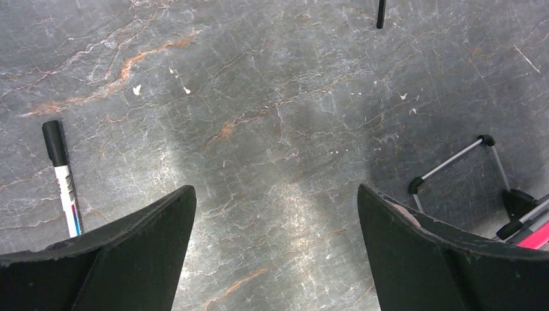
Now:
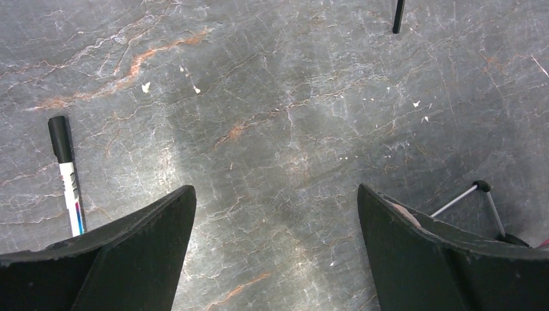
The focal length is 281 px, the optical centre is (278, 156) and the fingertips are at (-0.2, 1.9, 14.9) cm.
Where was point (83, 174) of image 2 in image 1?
[78, 177]
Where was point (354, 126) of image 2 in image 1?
[343, 120]
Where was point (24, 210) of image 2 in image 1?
[22, 215]
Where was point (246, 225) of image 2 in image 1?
[241, 221]
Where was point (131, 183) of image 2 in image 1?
[126, 184]
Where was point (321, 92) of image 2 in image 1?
[309, 88]
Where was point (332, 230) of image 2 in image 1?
[326, 224]
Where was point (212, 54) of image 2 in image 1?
[200, 55]
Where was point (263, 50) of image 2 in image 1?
[250, 50]
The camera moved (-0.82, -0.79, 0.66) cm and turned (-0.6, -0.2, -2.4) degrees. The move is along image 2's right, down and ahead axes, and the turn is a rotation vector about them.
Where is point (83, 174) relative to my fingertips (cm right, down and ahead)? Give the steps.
Match in image 1: (78, 177)
Lens distortion: small
With the camera's turn undone = (78, 177) rotated by (0.6, 0.2, 2.4) degrees = (79, 166)
Shift in y = 166 - 174 = -8 px, too small to triangulate
Depth ≈ 26.1 cm
Right of the camera ≈ -18.4 cm
Down from the camera ≈ 1.7 cm
Offset = (right, down, depth) - fingertips = (-18.4, 1.7, 26.1) - (-0.2, 1.9, 14.9) = (-18.2, -0.2, 11.2) cm
Between the fingers? no
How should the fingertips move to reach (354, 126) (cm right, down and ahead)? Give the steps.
Match in image 1: (343, 120)
Lens distortion: small
With the camera's turn undone = (343, 120) rotated by (0.6, 0.2, 2.4) degrees = (346, 120)
Shift in x = 346 - 354 = -8 px, too small to triangulate
Depth ≈ 33.3 cm
Right of the camera = (x - centre x) · depth / focal length = (354 - 278) · 33.3 / 281 = 9.0 cm
Down from the camera = (y - centre y) · depth / focal length = (126 - 156) · 33.3 / 281 = -3.6 cm
Offset = (right, down, depth) - fingertips = (9.0, -3.6, 33.3) - (-0.2, 1.9, 14.9) = (9.2, -5.5, 18.4) cm
Between the fingers? no
